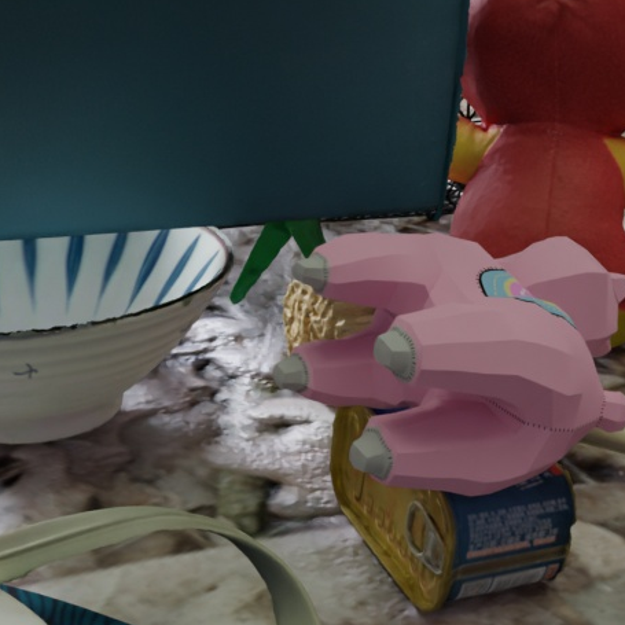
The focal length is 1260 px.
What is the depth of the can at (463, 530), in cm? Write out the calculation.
Opposite edges: (337, 500), (575, 500)
True size ≈ 9.3 cm
Size in pixels = 575 − 337 = 238 px
Depth = focal length × true size ÷ size in pixels = 1260 × 9.3 ÷ 238 = 49.2 cm
